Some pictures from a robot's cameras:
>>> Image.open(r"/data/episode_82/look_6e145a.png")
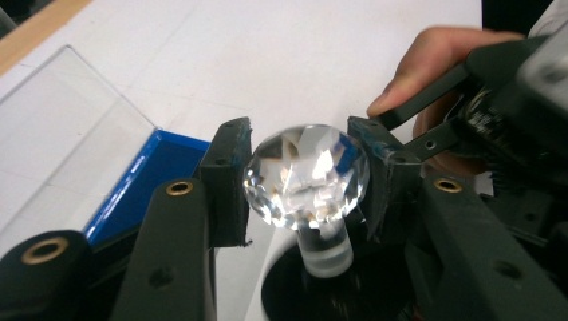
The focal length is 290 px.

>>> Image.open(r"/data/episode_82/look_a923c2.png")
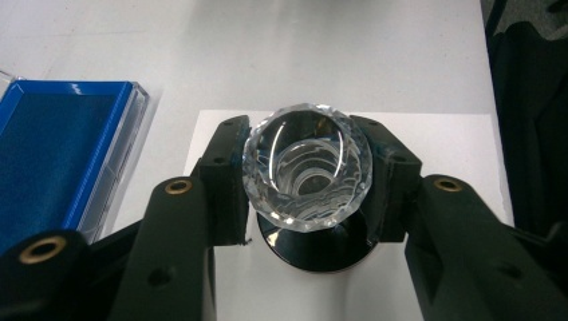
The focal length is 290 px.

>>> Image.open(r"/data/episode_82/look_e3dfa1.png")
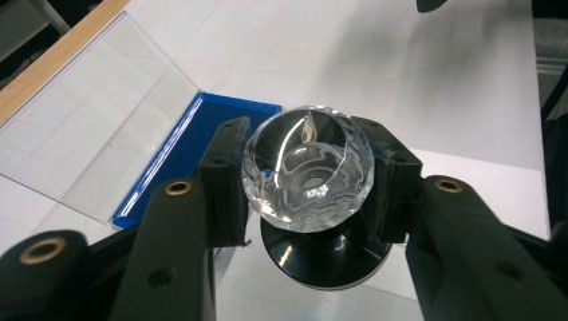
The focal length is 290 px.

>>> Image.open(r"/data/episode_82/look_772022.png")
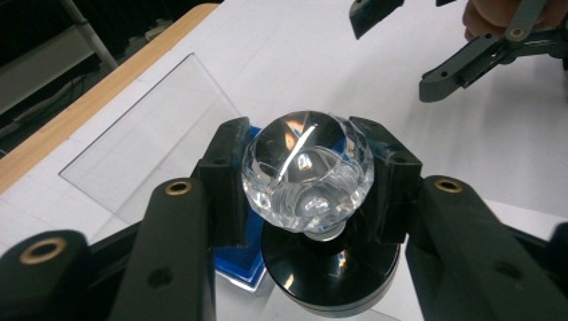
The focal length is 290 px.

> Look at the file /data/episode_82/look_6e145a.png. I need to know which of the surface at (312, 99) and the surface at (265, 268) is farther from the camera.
When the surface at (312, 99) and the surface at (265, 268) are compared by camera distance, the farther is the surface at (312, 99).
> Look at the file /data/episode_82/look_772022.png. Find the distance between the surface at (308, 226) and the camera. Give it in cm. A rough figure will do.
The camera's distance to the surface at (308, 226) comes out to 8 cm.
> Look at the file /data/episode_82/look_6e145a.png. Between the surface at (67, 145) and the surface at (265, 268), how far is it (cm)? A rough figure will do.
A straight line from the surface at (265, 268) to the surface at (67, 145) would be 19 cm long.
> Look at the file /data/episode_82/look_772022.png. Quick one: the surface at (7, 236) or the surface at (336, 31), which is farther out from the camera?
Measured from the camera, the farther of the surface at (336, 31) and the surface at (7, 236) is the surface at (336, 31).
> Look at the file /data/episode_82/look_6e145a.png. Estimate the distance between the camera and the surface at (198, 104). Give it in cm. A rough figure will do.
The depth of the surface at (198, 104) is 28 cm.
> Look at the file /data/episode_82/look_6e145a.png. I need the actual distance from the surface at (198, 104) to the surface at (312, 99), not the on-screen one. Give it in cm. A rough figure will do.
In the real scene, the surface at (198, 104) and the surface at (312, 99) are separated by 11 cm, point to point.
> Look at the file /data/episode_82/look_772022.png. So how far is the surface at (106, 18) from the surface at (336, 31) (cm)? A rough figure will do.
The direct distance between the surface at (106, 18) and the surface at (336, 31) works out to 183 cm.
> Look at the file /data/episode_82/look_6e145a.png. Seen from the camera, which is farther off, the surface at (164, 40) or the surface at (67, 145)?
Depth comparison of the surface at (164, 40) and the surface at (67, 145): the farther is the surface at (164, 40).
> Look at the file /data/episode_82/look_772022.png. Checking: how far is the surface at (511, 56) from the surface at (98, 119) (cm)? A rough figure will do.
As the crow flies, the surface at (511, 56) to the surface at (98, 119) is 41 cm.
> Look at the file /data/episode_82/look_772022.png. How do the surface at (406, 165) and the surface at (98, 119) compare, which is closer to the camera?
Weighing the surface at (406, 165) against the surface at (98, 119) for camera distance, the nearer is the surface at (406, 165).
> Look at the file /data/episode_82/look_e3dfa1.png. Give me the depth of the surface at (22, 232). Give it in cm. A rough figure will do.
Seen from the camera, the surface at (22, 232) lies at a depth of 24 cm.
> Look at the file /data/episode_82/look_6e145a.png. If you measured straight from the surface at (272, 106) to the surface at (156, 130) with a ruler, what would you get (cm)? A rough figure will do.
The actual distance between the surface at (272, 106) and the surface at (156, 130) is close to 11 cm.
